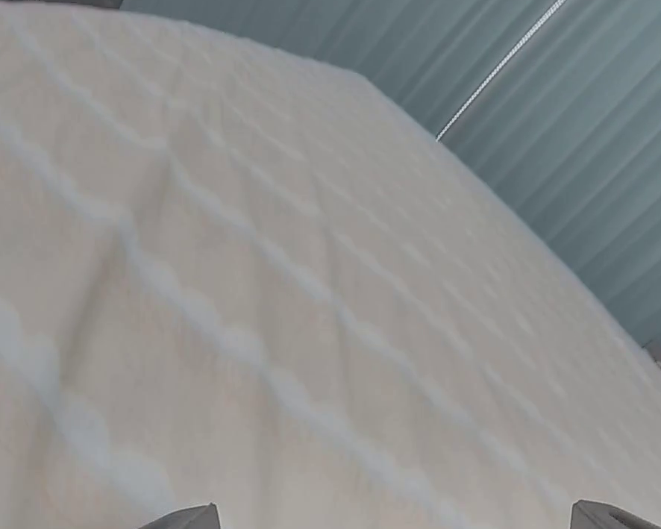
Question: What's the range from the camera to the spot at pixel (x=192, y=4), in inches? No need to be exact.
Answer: 62 in

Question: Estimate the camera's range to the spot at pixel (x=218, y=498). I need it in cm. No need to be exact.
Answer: 12 cm

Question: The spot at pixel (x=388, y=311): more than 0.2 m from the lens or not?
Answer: yes

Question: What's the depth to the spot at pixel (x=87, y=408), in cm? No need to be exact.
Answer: 12 cm

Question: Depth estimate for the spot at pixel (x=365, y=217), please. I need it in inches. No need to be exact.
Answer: 15 in

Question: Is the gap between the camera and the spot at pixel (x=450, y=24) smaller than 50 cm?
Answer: no

